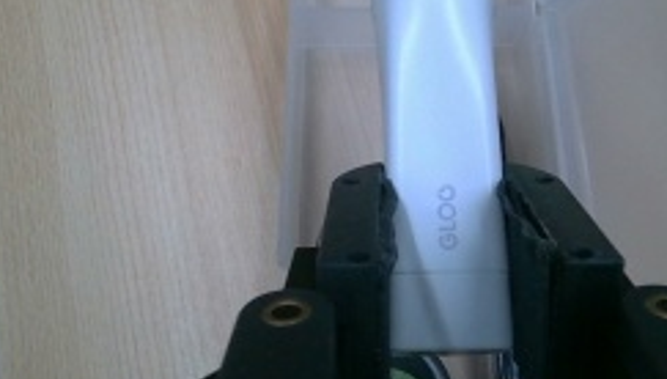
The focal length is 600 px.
* **sensor-to-surface at <308, 179> distance (inches):** 7
* **depth reading for the surface at <607, 113> (inches):** 7
* **distance camera to the surface at <229, 259> (inches):** 7
* **distance camera to the surface at <325, 75> (inches):** 7
* **the surface at <607, 113> → the surface at <78, 67> length (inches):** 6
